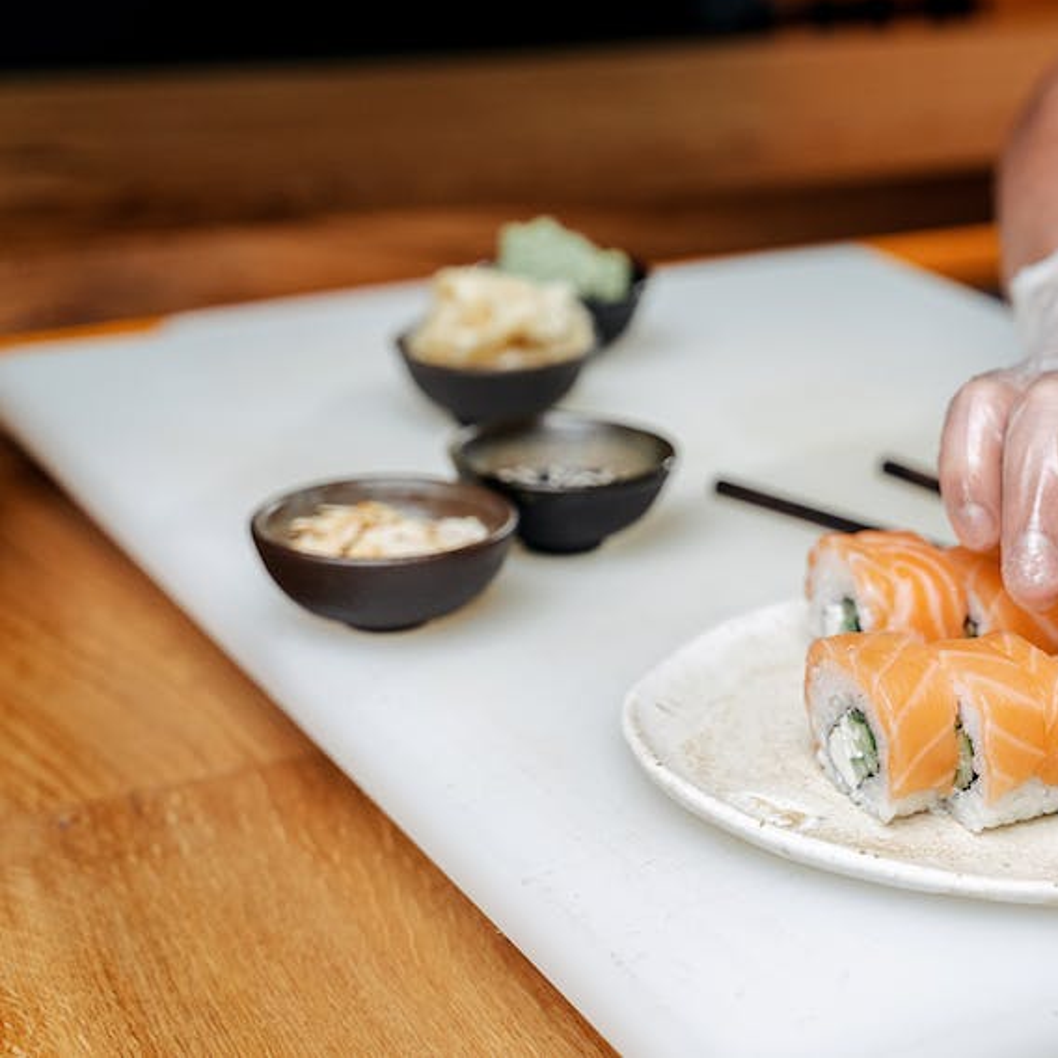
The longest measurement of the black bowl at x=386, y=576 is around 0.077 m.
Straight-line distance, the white ceramic plate at x=801, y=813 to the chopstick at x=863, y=524: 0.227 m.
Of the chopstick at x=863, y=524 and the white ceramic plate, the shallower in depth is the white ceramic plate.
